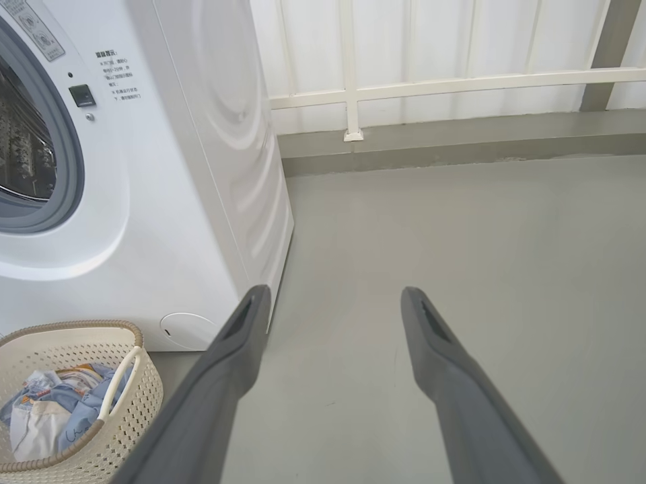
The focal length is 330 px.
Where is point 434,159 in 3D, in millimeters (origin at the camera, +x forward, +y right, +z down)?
(1097, 369, -271)

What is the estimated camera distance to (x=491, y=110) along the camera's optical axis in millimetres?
1198

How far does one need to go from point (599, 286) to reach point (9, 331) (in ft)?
3.65

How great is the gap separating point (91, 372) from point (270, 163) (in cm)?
49.4

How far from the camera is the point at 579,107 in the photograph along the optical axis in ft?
3.75

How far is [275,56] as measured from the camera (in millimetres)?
1099

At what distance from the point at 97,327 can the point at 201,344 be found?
169mm

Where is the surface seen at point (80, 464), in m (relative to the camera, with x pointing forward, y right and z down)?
(0.389, -0.290, 0.267)

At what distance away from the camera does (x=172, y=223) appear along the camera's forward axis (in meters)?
0.44

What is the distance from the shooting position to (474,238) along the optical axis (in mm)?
785

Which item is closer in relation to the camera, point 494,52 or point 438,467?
point 438,467

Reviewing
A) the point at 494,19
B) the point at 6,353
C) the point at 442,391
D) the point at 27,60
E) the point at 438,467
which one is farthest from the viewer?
the point at 494,19

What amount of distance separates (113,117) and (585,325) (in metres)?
0.76

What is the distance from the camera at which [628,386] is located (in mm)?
465

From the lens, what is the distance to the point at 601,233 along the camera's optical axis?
73.2cm

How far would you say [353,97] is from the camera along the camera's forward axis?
1108mm

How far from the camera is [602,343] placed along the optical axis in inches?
20.66

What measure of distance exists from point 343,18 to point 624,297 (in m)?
0.97

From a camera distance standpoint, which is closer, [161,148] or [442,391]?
[442,391]

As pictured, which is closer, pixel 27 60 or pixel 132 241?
pixel 27 60

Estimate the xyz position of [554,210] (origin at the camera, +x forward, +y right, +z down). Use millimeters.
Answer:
(829, 583, -80)

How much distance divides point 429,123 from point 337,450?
1135 mm

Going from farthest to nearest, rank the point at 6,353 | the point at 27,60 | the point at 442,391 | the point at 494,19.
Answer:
the point at 494,19
the point at 6,353
the point at 27,60
the point at 442,391
